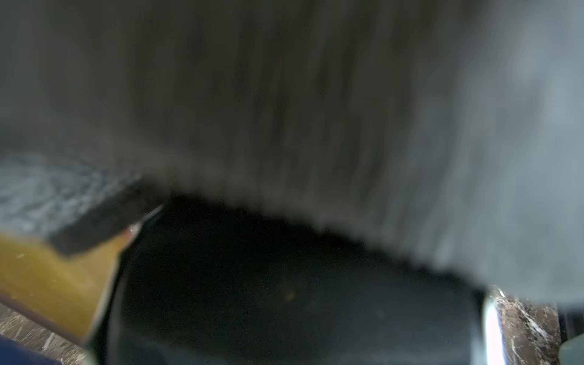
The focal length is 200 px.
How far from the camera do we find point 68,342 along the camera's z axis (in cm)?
20.5

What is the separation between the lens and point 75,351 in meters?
0.201
